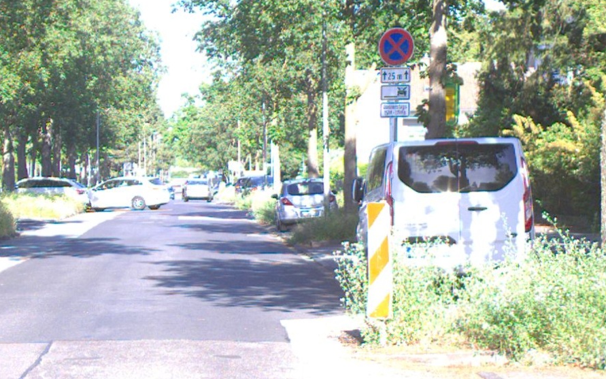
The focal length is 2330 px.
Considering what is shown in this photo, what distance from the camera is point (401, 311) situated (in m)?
20.5

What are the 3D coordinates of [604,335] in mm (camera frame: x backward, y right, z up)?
(-18824, 2409, -1159)

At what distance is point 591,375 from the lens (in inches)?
715

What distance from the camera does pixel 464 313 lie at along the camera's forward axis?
21018 mm

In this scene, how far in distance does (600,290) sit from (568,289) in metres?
0.38

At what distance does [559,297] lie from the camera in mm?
18737

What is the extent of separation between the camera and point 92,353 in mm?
20460

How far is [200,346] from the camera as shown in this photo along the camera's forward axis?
21.1 m

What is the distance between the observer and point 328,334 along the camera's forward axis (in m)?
22.9

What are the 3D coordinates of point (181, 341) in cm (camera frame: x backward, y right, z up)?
(-2141, -111, -139)

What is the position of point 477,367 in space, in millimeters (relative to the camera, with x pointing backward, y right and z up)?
(-19514, 1445, -1467)

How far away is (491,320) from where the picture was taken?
64.5 ft

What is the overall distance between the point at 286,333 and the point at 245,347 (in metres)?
1.36

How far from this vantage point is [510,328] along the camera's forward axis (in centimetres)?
1923
